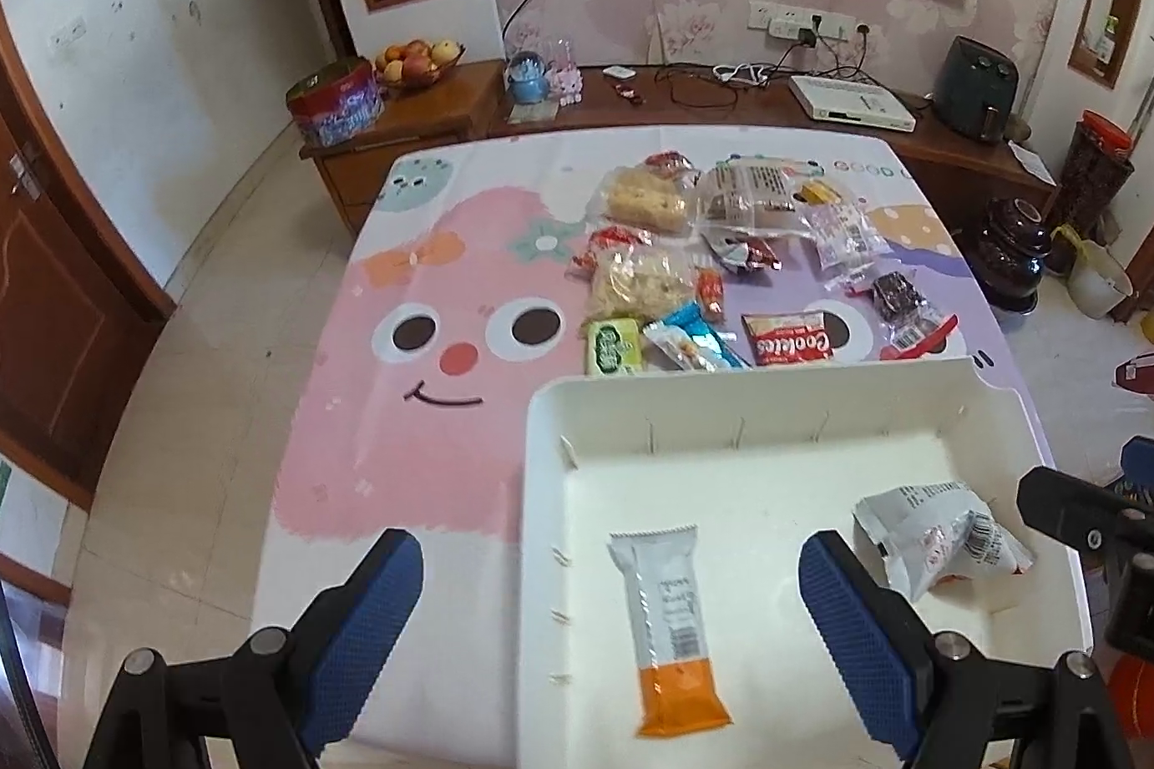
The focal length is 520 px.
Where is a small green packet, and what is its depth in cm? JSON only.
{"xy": [609, 346], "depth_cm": 38.7}
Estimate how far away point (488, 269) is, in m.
0.469
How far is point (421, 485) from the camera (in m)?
0.358
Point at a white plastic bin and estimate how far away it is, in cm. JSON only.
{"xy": [775, 407], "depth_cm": 31.4}
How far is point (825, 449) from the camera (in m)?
0.345
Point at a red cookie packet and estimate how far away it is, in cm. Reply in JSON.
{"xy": [788, 337], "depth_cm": 38.5}
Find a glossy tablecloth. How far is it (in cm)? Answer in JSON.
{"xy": [408, 434], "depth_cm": 38.1}
